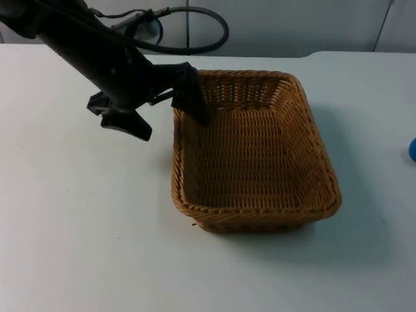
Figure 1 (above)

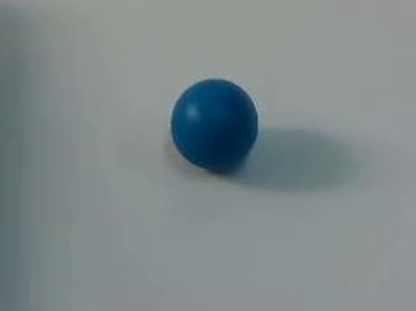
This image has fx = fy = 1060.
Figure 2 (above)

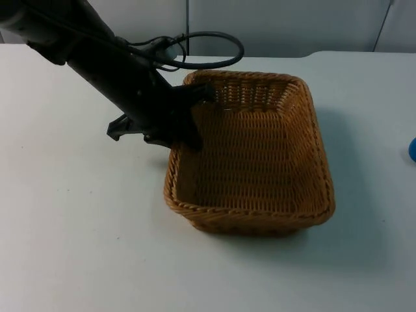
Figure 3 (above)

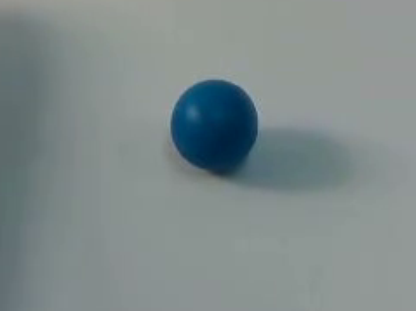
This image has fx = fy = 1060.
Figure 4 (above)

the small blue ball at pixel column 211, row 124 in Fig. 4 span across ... 0.04 m
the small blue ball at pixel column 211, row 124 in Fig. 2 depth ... 0.50 m
